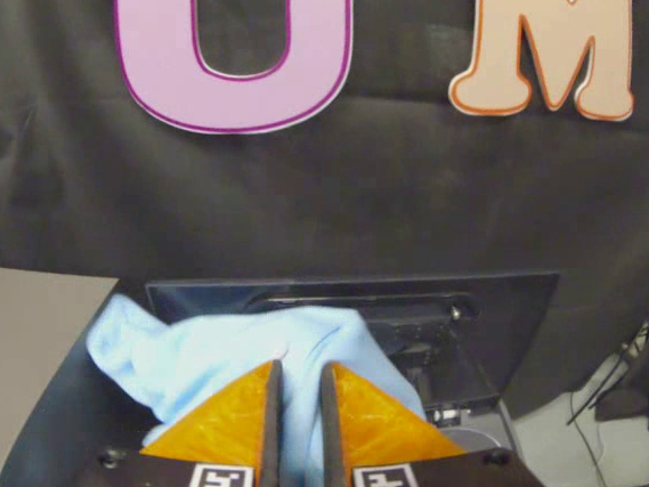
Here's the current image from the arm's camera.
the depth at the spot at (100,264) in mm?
About 522 mm
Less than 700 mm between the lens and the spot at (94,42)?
Yes
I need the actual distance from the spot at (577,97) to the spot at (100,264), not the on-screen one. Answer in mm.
About 744 mm
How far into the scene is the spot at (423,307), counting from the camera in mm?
About 310 mm
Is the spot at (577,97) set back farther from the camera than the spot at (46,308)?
Yes
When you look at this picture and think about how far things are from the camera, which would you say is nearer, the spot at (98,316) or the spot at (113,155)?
The spot at (98,316)
